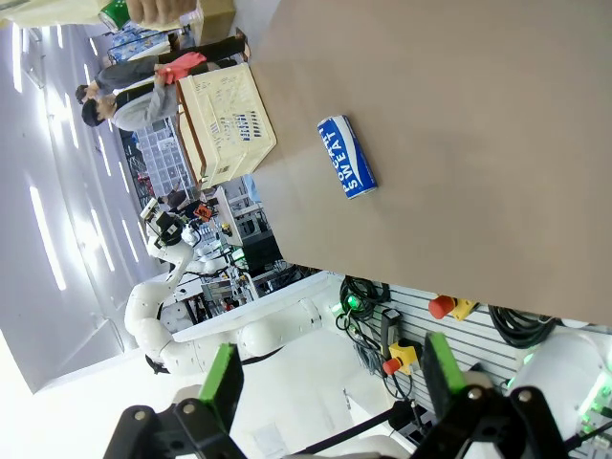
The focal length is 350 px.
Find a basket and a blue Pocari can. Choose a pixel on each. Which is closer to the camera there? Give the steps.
Basket: pixel (226, 134), depth ≈ 79.4 cm
Blue Pocari can: pixel (358, 181), depth ≈ 51.0 cm
Comparison: 51.0 < 79.4
Answer: blue Pocari can
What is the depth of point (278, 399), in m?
1.76
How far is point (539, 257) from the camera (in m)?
0.30
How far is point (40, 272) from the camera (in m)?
2.00
